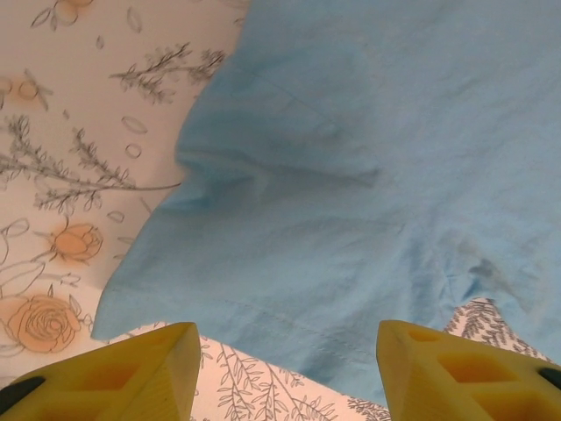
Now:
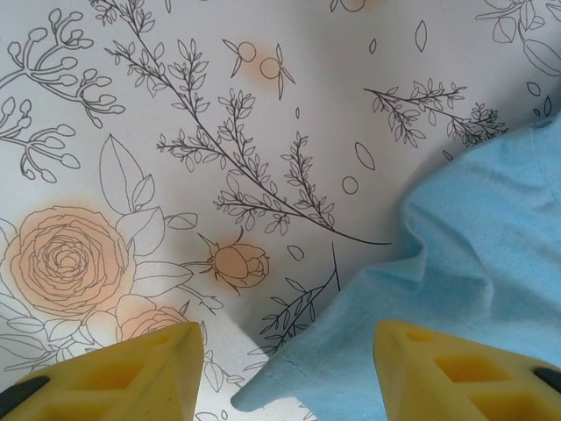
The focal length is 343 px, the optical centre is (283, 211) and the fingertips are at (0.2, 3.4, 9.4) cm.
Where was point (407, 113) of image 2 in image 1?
[152, 80]
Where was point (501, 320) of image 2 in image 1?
[273, 201]
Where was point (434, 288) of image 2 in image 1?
[224, 197]
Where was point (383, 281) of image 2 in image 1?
[180, 207]
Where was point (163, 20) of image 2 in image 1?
out of view
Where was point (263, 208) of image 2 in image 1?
[74, 194]
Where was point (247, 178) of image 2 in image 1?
[52, 176]
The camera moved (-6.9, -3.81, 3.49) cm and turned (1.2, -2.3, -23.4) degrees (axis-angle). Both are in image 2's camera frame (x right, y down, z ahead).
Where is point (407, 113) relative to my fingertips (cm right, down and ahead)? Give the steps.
Match in image 1: (152, 80)
Lens distortion: small
Without the rotation = (152, 80) rotated by (-1.2, 2.3, 23.4) degrees = (228, 52)
Shift in x = 228 - 407 = -179 px
Pixels from centre = 228 - 283 = -55 px
Depth = (focal length · move right - pixels from centre · move ahead) / shift = (343 · (-6.9) - (-55) · 3.49) / (-179) = (-2366.7 - (-191.95)) / (-179) = -2174.75 / (-179) = 12.1 cm
Right of the camera = (x - centre x) · depth / focal length = (407 - 283) · 12.1 / 343 = 4.4 cm
Down from the camera = (y - centre y) · depth / focal length = (113 - 211) · 12.1 / 343 = -3.5 cm
Offset = (right, down, depth) - fingertips = (4.4, -3.5, 12.1) - (0.2, 3.4, 9.4) = (4.2, -6.9, 2.7) cm
Between the fingers? no
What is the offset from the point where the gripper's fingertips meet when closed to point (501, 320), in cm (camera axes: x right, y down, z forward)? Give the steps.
Match in image 1: (273, 201)
Lens distortion: small
Without the rotation = (273, 201) rotated by (-1.2, 2.3, 23.4) degrees = (290, 208)
Shift in x = 290 - 501 = -211 px
Pixels from centre = 290 - 283 = 7 px
Depth = (focal length · move right - pixels from centre · move ahead) / shift = (343 · (-6.9) - 7 · 3.49) / (-211) = (-2366.7 - 24.43) / (-211) = -2391.13 / (-211) = 11.3 cm
Right of the camera ≈ 7.3 cm
Down from the camera ≈ 3.7 cm
Offset = (right, down, depth) - fingertips = (7.3, 3.7, 11.3) - (0.2, 3.4, 9.4) = (7.1, 0.3, 1.9) cm
Between the fingers? no
